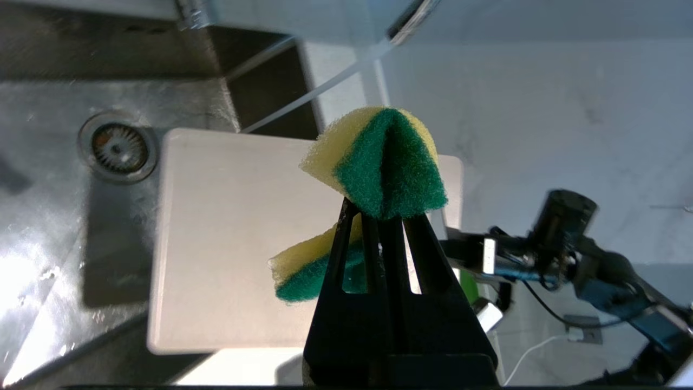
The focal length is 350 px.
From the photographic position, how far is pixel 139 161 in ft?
1.961

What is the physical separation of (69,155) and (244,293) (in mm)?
372

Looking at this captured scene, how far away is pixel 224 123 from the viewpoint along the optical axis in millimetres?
742

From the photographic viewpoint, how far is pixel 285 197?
0.409m

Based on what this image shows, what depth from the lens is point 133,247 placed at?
1.869ft

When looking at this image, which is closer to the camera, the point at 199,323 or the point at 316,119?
the point at 199,323

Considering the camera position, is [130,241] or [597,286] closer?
[597,286]

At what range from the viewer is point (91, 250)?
52.4 centimetres

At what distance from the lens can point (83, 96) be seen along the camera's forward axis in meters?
0.536

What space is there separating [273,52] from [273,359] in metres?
0.533

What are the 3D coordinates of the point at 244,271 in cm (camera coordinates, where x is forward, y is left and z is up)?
(38.1, 11.1, -7.8)

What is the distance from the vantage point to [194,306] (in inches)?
14.13

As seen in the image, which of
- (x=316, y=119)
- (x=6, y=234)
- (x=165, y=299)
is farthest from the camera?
(x=316, y=119)

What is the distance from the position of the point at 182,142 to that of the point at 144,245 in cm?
30.1

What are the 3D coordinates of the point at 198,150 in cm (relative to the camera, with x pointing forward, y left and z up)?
(38.0, 16.1, 5.4)

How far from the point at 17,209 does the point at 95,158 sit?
0.394 ft

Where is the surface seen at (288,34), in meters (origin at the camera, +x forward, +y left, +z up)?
(0.625, 0.104, 0.294)

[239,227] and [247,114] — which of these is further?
[247,114]

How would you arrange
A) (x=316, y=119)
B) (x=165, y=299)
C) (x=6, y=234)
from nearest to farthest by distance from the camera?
(x=165, y=299) → (x=6, y=234) → (x=316, y=119)

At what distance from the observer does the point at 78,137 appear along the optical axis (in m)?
0.528

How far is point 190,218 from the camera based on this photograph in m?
0.369

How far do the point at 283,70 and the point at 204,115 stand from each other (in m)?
0.186

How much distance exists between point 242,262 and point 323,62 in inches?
17.94
